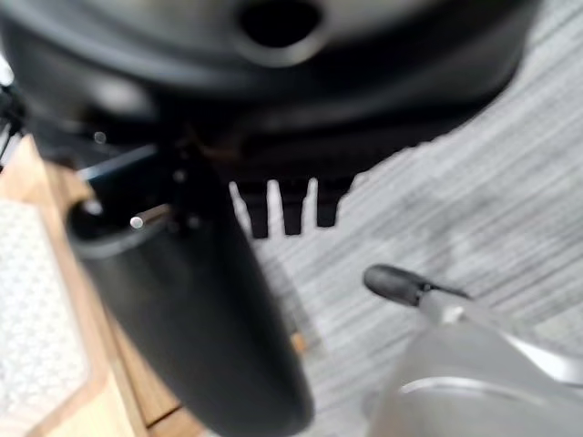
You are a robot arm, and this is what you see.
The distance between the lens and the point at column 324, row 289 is 661 millimetres.
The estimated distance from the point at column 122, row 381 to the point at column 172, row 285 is 287 millimetres.
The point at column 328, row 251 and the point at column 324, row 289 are 93 millimetres apart.
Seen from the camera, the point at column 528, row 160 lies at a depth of 511 millimetres.
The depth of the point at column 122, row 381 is 285 millimetres.
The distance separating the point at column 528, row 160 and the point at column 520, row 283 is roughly 229 millimetres.
